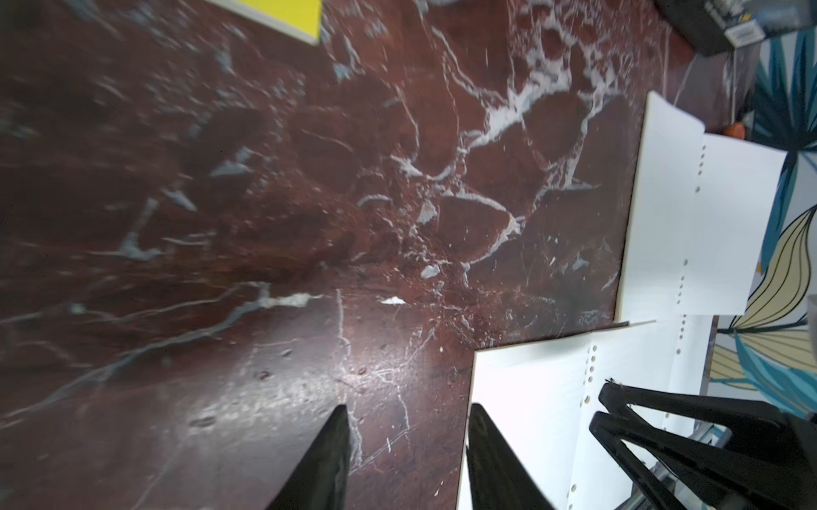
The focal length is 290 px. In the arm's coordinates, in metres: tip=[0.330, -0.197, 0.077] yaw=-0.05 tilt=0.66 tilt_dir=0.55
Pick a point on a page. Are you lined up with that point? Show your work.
Page: pixel (673, 130)
Going straight down, the gripper lands at: (344, 349)
Offset right in the image ≈ 0.366 m
Offset up in the image ≈ 0.149 m
Image right, in the arm's axes = (cos(yaw), sin(yaw)) = (cos(-0.05), sin(-0.05)) = (0.999, -0.050)
Image up, in the arm's axes = (-sin(yaw), cos(yaw)) = (0.050, 0.999)
Move = offset right × image right + offset up × image up = 0.366 × (0.999, -0.050) + 0.149 × (0.050, 0.999) = (0.373, 0.131) m
Goal = tip + move = (0.330, -0.197) + (0.373, 0.131) = (0.703, -0.066) m
Distance to move = √(0.373² + 0.131²) = 0.395 m
Lined up (within 0.02 m)? 0.395 ≥ 0.02, so no
